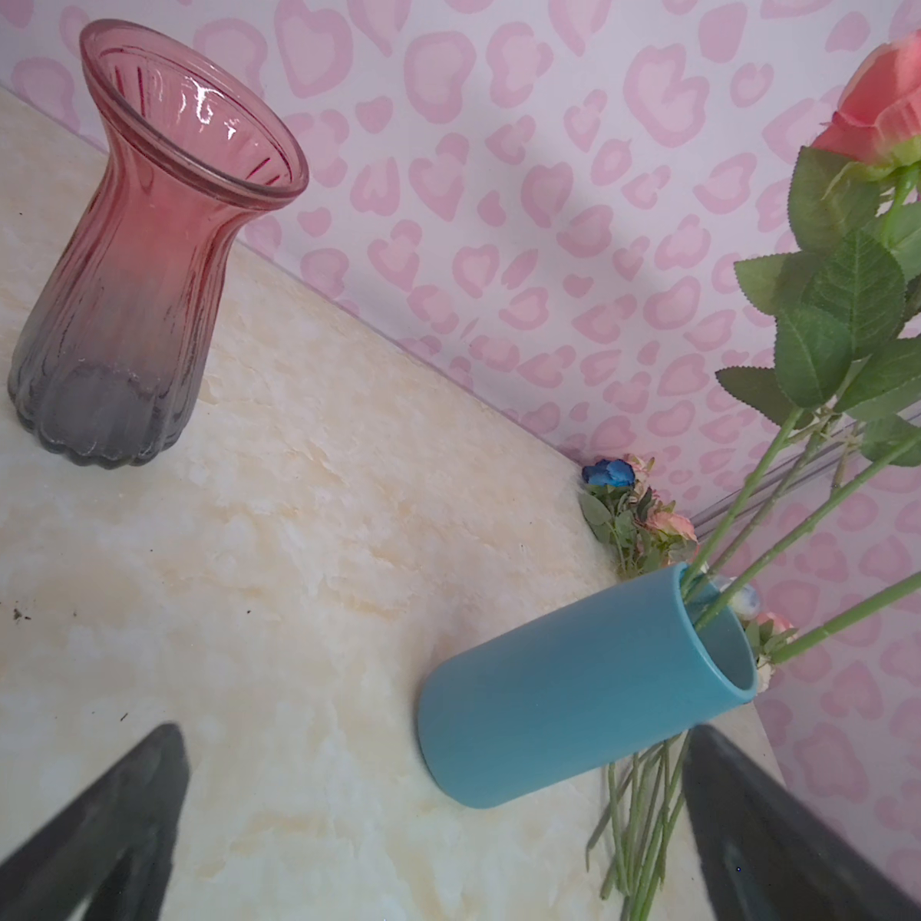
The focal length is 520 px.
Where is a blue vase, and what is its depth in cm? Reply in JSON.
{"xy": [599, 679], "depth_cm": 28.6}
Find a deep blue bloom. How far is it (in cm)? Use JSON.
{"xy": [610, 471], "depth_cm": 75.6}
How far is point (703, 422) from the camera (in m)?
0.812
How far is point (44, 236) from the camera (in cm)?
41.0
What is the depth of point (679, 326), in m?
0.695
